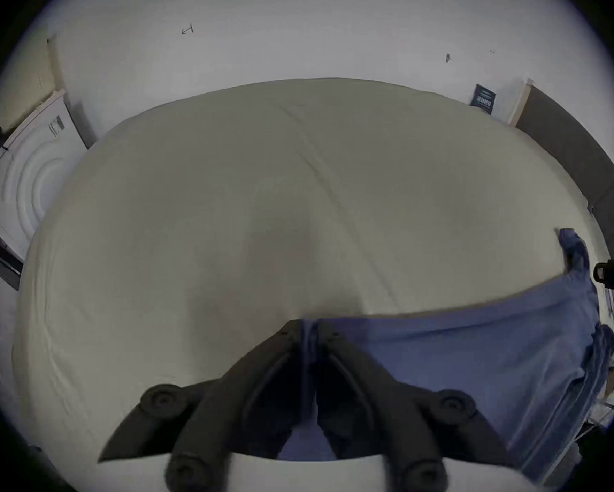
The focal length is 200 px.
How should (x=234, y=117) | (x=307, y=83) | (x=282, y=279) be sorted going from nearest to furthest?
1. (x=282, y=279)
2. (x=234, y=117)
3. (x=307, y=83)

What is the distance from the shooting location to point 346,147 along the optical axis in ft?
0.727

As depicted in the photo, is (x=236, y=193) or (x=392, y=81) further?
(x=392, y=81)

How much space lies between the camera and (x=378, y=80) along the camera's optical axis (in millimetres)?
533

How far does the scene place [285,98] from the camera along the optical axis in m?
0.347

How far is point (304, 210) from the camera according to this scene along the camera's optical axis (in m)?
0.166

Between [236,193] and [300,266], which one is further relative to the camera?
[236,193]

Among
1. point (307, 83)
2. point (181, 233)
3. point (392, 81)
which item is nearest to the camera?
point (181, 233)

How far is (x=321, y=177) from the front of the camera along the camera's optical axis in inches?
7.40

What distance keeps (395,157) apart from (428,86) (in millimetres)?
743

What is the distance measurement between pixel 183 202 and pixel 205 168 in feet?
0.186

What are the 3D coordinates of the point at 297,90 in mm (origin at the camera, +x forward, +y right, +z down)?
(394, -27, -389)

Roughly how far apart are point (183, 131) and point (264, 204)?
0.291 metres

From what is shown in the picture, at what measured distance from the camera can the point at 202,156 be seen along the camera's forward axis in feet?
0.731

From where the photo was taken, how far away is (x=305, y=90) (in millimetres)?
393

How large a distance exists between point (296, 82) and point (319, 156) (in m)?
0.487

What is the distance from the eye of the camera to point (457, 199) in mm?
176

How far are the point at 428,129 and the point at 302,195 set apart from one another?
0.298 metres

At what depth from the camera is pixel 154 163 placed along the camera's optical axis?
22.9 cm

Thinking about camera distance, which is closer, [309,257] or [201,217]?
[309,257]

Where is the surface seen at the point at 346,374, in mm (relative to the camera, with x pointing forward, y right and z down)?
(64, 15, 49)

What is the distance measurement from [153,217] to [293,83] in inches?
21.82

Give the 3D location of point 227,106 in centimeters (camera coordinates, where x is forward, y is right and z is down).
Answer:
(34.4, -17.9, -30.6)
